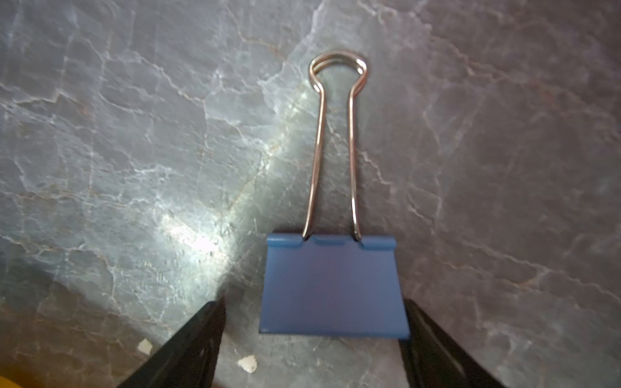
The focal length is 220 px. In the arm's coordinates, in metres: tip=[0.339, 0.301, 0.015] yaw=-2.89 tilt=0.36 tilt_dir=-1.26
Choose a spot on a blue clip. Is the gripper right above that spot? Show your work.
Blue clip: at (331, 287)
Going straight down, the gripper lands at: (308, 310)
Offset right in the image: about 0.008 m
Offset up in the image: about 0.021 m
Image right, in the arm's axes = (cos(yaw), sin(yaw)) = (cos(-2.89), sin(-2.89)) = (-0.969, -0.249)
Image up, in the arm's axes = (-sin(yaw), cos(yaw)) = (0.249, -0.969)
Move = offset right * image right + offset up * image up = 0.008 * (-0.969, -0.249) + 0.021 * (0.249, -0.969) = (-0.003, -0.022) m
Target = tip + move = (0.339, 0.301) + (-0.003, -0.022) = (0.336, 0.279) m
Length of the move = sqrt((-0.003)^2 + (-0.022)^2) = 0.022 m
Lined up (within 0.02 m)? 0.022 >= 0.02, so no
